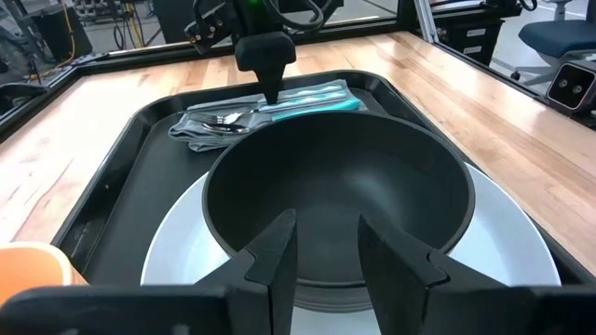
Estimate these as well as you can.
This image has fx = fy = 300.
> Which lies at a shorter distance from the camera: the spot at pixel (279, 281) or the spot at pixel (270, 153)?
the spot at pixel (279, 281)
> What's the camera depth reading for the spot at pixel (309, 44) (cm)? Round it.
around 66 centimeters
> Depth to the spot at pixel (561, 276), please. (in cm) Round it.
around 18 centimeters
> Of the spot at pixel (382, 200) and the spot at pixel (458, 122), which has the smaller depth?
the spot at pixel (382, 200)
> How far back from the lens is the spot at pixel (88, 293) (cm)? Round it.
around 3 centimeters
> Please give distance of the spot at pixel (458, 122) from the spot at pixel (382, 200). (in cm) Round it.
around 20 centimeters
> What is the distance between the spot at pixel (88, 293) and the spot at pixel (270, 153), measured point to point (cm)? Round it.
around 19 centimeters
